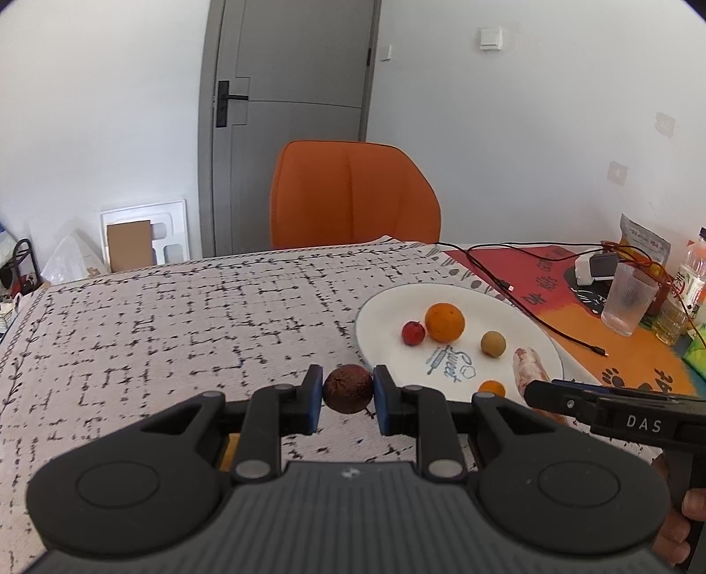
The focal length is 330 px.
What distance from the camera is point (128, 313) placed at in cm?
31.3

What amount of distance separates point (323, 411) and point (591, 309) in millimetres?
489

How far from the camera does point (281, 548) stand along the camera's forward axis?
0.039m

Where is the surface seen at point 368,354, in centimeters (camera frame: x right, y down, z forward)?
(1.4, 4.6, 25.4)

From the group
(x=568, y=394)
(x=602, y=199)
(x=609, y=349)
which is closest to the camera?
(x=568, y=394)

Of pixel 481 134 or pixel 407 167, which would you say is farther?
pixel 481 134

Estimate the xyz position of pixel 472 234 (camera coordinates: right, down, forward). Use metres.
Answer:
(0.430, -0.219, 1.100)

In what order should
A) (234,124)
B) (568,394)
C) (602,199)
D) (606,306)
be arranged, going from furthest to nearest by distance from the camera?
(234,124) > (602,199) > (606,306) > (568,394)

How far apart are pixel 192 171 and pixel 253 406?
1.589 m

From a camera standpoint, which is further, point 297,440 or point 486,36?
point 486,36

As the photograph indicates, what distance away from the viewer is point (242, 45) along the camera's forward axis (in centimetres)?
113.8

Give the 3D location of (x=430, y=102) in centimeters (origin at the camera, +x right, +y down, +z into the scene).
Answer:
(32.3, -78.2, 114.1)

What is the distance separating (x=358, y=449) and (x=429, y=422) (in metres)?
0.155

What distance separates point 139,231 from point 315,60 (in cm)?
118.7

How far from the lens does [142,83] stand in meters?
1.031

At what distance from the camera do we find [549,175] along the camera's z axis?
0.765m

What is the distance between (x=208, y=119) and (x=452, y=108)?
1.062m

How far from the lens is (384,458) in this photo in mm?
210

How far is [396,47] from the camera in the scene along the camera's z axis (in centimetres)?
124.5

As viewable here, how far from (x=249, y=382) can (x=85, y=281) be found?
32.4 centimetres

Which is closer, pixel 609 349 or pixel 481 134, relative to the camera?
pixel 609 349

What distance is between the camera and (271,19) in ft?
3.660

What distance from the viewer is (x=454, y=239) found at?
118.3 centimetres
